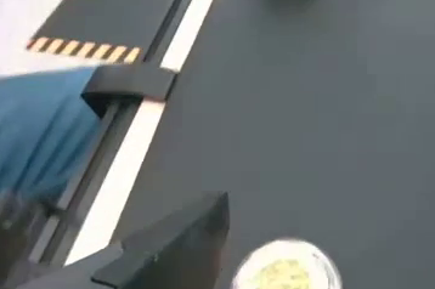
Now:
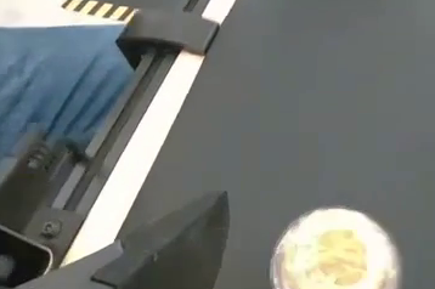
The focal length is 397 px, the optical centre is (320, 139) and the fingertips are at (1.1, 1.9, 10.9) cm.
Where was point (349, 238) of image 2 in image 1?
[294, 266]
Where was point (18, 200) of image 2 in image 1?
out of view
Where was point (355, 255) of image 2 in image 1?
[300, 281]
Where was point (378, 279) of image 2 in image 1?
out of view
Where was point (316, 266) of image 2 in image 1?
out of view
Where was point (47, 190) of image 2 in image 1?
[23, 242]
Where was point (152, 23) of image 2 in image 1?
[113, 77]
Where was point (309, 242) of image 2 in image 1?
[258, 273]
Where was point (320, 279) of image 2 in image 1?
out of view
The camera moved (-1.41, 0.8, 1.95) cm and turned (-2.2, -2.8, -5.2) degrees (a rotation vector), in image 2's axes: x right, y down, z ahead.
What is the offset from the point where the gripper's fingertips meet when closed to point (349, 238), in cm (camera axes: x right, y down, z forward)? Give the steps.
Same point in image 1: (294, 266)
Lens distortion: small
Corrected for the turn = (294, 266) rotated by (2.2, 2.8, 5.2) degrees = (303, 247)
Parallax in x = 303 - 349 = -46 px
Pixels from centre = 303 - 320 = -17 px
Depth = (focal length · move right - pixels from centre · move ahead) / parallax = (397 · (-1.41) - (-17) · 1.95) / (-46) = (-559.77 - (-33.15)) / (-46) = -526.62 / (-46) = 11.4 cm
Right of the camera = (x - centre x) · depth / focal length = (349 - 320) · 11.4 / 397 = 0.8 cm
Down from the camera = (y - centre y) · depth / focal length = (238 - 139) · 11.4 / 397 = 2.8 cm
From the fingertips = (right, down, depth) - fingertips = (0.8, 2.8, 11.4) - (1.1, 1.9, 10.9) = (-0.3, 0.9, 0.5) cm
Between the fingers? maybe
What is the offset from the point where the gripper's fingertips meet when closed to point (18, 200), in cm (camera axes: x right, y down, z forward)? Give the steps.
Same point in image 1: out of view, so can't triangulate
Depth ≈ 15.7 cm
Right of the camera ≈ -12.1 cm
Down from the camera ≈ 2.5 cm
From the fingertips = (right, down, depth) - fingertips = (-12.1, 2.5, 15.7) - (1.1, 1.9, 10.9) = (-13.2, 0.6, 4.8) cm
Between the fingers? no
